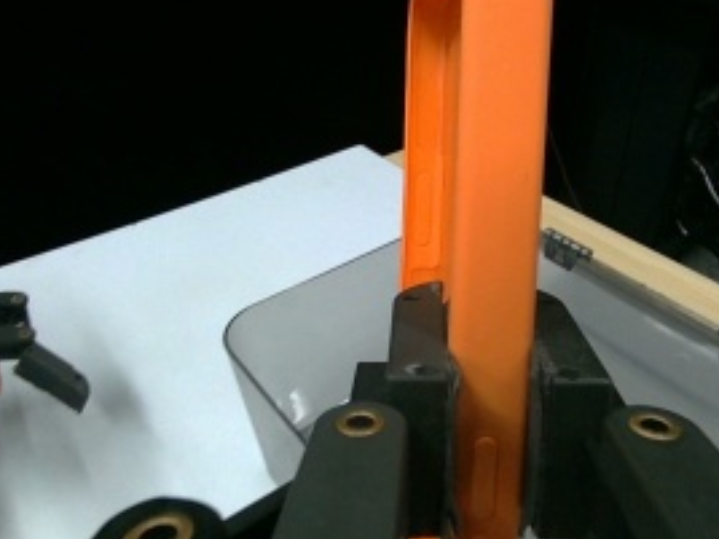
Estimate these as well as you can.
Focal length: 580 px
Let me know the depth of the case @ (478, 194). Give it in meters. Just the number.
0.076
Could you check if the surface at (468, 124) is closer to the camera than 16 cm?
Yep
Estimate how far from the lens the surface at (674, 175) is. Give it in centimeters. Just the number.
130.6
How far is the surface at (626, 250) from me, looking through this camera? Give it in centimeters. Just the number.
48.9
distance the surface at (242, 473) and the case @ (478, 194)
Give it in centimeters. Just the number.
29.0
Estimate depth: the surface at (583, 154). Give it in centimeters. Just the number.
141.6
